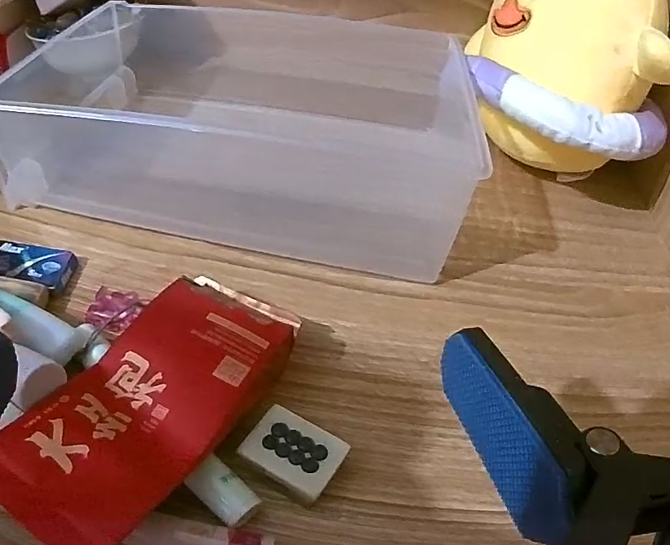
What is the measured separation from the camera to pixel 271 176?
8.64 inches

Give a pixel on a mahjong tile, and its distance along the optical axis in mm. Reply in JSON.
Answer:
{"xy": [291, 450], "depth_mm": 172}

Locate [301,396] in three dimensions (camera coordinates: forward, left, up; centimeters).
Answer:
(20.8, 1.3, -5.2)

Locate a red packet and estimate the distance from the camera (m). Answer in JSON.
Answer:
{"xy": [139, 419], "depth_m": 0.156}

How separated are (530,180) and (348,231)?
16.8cm

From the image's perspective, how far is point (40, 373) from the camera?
0.146 meters

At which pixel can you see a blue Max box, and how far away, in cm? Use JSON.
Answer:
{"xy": [31, 264], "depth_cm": 22.5}

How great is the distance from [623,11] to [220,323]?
0.274m

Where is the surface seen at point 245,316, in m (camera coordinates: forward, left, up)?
(0.195, 0.035, -0.018)

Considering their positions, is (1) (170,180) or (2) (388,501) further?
(1) (170,180)

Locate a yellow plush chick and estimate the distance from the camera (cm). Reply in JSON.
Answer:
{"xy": [579, 58], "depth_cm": 24.9}

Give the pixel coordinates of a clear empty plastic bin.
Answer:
(237, 133)

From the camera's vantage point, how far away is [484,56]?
30.7 centimetres

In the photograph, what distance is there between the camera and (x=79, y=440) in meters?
0.139

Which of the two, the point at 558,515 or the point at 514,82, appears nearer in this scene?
the point at 558,515

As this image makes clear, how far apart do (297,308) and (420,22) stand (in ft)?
0.956

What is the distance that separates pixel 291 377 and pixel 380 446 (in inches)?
1.91

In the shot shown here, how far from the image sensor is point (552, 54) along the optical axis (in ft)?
0.841

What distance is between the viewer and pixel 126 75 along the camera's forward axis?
348 mm

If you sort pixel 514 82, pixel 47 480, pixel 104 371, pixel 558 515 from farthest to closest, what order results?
1. pixel 514 82
2. pixel 104 371
3. pixel 47 480
4. pixel 558 515

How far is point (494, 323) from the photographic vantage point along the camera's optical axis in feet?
0.804

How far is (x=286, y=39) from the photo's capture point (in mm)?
321
